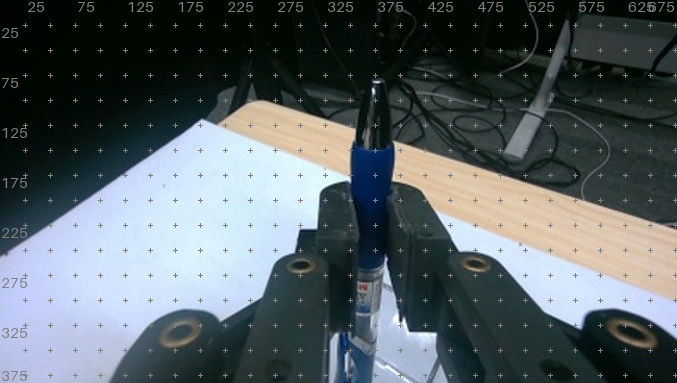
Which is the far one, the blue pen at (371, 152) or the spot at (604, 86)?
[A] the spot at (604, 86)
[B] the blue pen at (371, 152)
A
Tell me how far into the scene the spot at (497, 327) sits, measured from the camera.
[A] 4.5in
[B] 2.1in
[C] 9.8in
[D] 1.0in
B
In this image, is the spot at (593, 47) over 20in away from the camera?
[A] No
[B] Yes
B
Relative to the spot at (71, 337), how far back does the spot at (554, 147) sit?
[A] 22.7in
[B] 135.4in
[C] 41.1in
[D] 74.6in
C
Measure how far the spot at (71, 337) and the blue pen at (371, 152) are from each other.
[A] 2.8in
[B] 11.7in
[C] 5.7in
B
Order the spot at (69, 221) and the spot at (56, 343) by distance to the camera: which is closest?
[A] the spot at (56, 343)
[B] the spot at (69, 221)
A
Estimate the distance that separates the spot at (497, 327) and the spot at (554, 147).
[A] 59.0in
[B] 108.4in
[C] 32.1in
A
